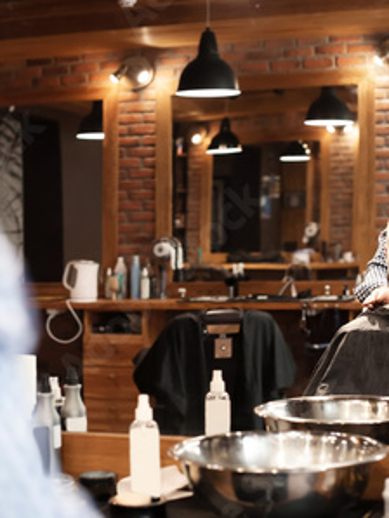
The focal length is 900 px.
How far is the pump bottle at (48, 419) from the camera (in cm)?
218.2
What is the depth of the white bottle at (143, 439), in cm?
201.2
